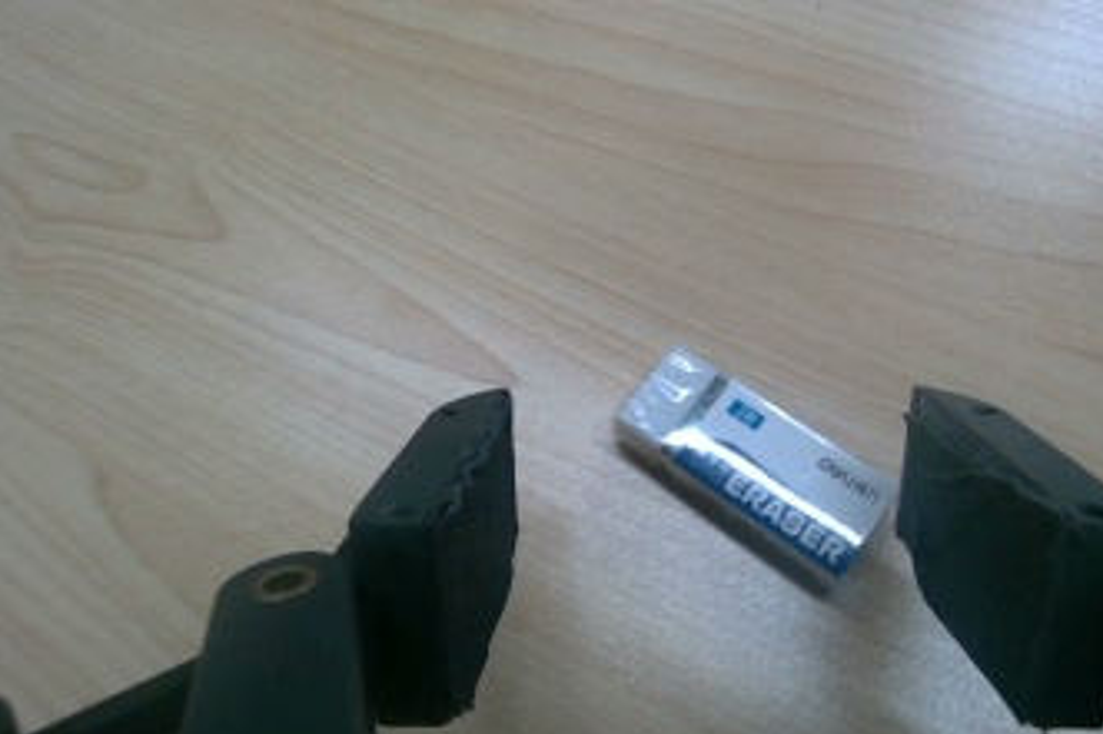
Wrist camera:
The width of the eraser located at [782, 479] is 18 millimeters.
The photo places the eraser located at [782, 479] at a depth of 111 millimeters.
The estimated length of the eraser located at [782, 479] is 43 millimeters.
